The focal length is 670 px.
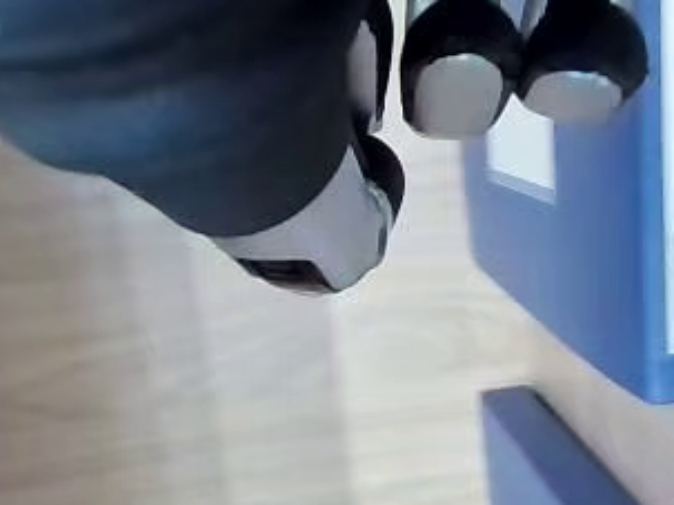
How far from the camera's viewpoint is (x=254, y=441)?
468mm

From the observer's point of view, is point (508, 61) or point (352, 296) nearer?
point (508, 61)

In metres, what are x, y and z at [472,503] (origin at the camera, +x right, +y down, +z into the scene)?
(0.096, 0.177, 0.489)

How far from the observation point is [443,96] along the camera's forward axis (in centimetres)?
12.0

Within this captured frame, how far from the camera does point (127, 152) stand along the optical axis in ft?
0.221

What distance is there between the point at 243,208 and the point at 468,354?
15.93 inches

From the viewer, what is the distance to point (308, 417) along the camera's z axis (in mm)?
468

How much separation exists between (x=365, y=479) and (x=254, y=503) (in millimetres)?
78

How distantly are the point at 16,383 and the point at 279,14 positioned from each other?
439 mm

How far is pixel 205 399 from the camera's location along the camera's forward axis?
0.459 metres

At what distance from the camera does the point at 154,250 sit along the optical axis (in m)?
0.430

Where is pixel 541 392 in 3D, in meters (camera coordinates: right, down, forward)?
(0.141, 0.096, 0.472)

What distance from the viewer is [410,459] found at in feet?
1.572

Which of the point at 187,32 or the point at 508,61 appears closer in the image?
the point at 187,32

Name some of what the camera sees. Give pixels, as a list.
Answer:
- blue folder (661,179)

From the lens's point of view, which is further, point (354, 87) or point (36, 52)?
point (354, 87)

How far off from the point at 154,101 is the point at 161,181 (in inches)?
0.54

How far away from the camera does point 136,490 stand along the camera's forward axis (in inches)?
18.39
